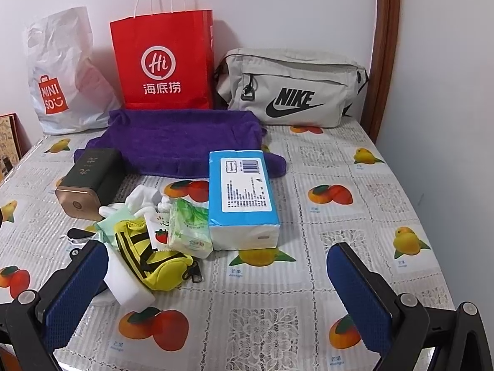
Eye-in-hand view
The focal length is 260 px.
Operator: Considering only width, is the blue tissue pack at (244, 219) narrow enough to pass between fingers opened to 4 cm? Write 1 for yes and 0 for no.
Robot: 0
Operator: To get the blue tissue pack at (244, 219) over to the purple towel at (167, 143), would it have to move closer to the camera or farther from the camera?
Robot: Farther.
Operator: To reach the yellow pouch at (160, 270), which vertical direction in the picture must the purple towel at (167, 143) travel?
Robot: Down.
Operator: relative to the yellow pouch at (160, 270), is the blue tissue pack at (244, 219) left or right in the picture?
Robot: Right.
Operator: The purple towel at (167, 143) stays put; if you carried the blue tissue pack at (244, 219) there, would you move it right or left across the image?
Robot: Left.
